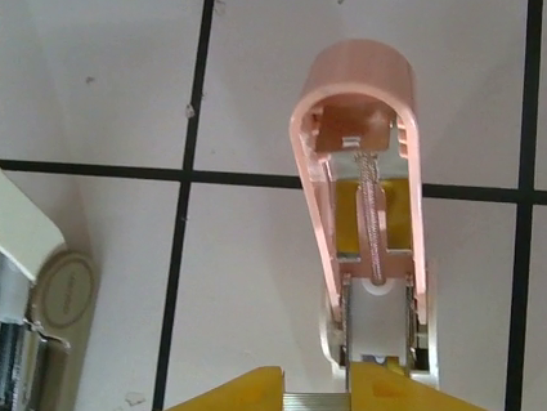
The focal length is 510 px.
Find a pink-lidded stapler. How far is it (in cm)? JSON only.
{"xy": [354, 132], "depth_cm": 8.8}
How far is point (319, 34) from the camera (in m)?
0.16
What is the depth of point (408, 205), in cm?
10.3
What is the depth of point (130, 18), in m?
0.17
